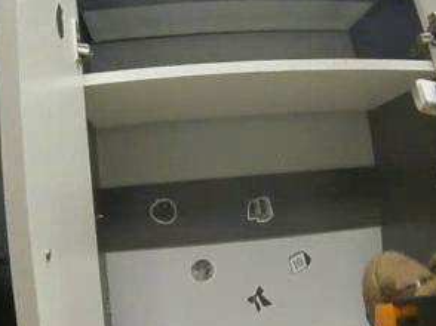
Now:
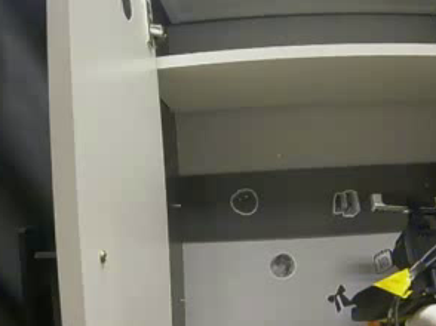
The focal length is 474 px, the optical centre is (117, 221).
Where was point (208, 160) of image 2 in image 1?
[126, 173]
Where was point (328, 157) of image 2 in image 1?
[241, 167]
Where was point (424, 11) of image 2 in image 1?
[334, 27]
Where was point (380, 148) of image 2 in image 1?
[289, 157]
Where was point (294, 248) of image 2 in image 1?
[212, 253]
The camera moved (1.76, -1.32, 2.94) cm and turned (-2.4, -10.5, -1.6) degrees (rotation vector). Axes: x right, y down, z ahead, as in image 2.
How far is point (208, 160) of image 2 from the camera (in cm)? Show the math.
Match in image 1: (126, 173)
Lens distortion: too large to triangulate
Depth by eye ≈ 71.4 cm
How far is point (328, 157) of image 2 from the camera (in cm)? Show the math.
Match in image 1: (241, 167)
Lens distortion: too large to triangulate
Depth by eye ≈ 67.3 cm
